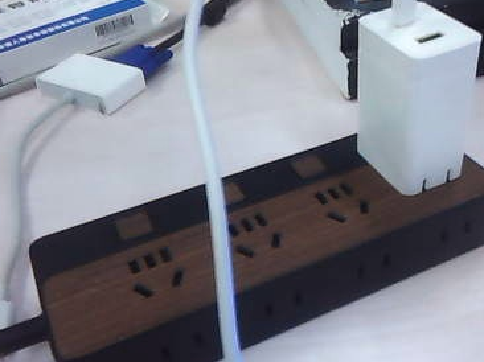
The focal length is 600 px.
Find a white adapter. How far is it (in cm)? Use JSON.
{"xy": [417, 68], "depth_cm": 22.4}
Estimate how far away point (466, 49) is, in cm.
22.8
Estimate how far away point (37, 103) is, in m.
0.40
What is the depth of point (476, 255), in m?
0.28
